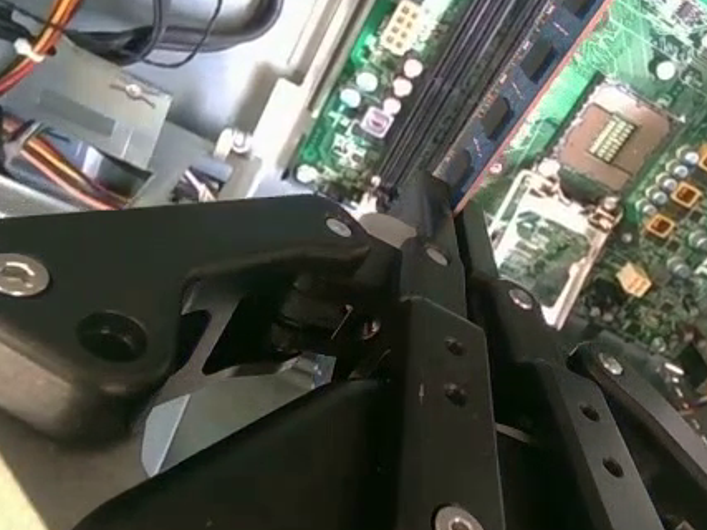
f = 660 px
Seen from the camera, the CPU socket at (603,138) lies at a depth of 28 cm.
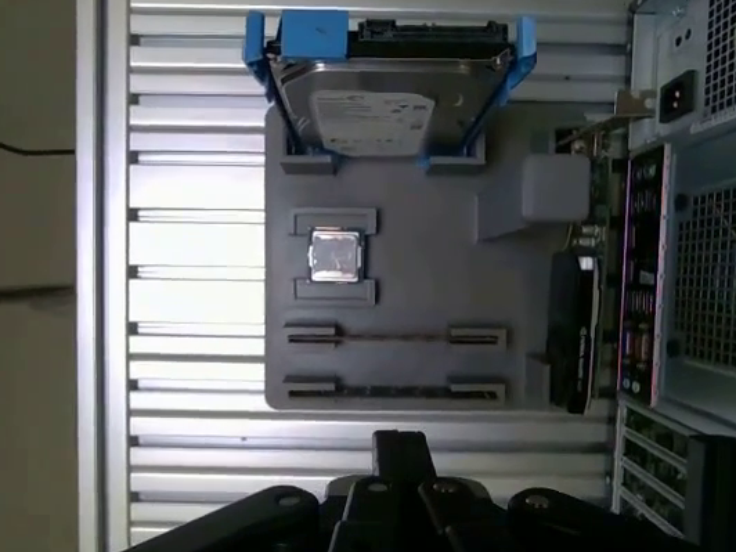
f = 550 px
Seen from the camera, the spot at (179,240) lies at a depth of 38 cm.
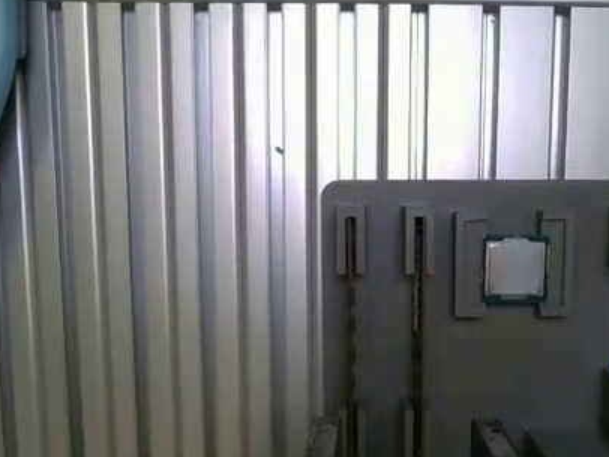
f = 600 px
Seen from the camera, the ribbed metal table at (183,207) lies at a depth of 34 cm.
